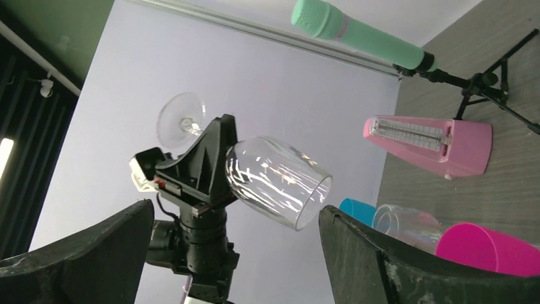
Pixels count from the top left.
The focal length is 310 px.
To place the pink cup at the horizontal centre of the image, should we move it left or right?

left

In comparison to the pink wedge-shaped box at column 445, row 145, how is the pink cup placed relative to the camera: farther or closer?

closer

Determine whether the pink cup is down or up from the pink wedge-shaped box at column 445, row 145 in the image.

down

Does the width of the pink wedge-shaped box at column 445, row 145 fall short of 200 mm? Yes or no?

yes

